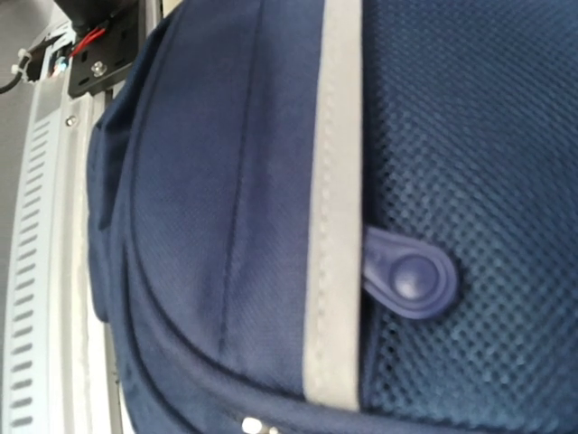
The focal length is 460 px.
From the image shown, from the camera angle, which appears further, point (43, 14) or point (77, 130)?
point (43, 14)

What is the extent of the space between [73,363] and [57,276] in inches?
2.36

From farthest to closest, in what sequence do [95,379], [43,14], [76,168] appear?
1. [43,14]
2. [76,168]
3. [95,379]

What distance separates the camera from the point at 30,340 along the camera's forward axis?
0.249 meters

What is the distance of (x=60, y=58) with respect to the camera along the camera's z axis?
39.3cm

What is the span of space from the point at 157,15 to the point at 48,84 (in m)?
0.116

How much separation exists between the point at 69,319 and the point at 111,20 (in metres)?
0.260

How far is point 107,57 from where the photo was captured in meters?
0.346

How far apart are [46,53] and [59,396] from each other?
13.29 inches

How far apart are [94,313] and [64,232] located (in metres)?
0.067

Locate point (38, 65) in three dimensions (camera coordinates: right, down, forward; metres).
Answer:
(-0.239, -0.147, 0.404)

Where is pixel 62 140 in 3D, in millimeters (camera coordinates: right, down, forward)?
(-167, -58, 325)

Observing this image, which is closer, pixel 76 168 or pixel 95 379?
pixel 95 379

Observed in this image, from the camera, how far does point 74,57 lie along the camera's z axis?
1.201 ft

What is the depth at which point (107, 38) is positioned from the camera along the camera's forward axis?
0.359 meters

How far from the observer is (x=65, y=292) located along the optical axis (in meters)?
0.256

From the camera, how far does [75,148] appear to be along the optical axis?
1.031ft

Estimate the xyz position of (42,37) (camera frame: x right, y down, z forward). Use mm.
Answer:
(-252, -187, 429)

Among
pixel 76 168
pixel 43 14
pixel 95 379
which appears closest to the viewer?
pixel 95 379

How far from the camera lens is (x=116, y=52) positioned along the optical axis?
0.342 metres

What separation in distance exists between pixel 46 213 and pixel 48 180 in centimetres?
3.0

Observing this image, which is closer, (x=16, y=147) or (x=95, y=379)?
(x=95, y=379)

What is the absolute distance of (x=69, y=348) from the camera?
9.34 inches
